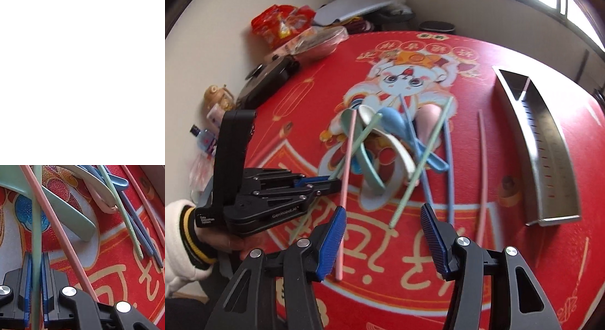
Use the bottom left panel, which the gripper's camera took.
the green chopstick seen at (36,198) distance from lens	0.113 m
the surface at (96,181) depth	0.157 m
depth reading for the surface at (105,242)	0.178 m
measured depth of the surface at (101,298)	0.159 m
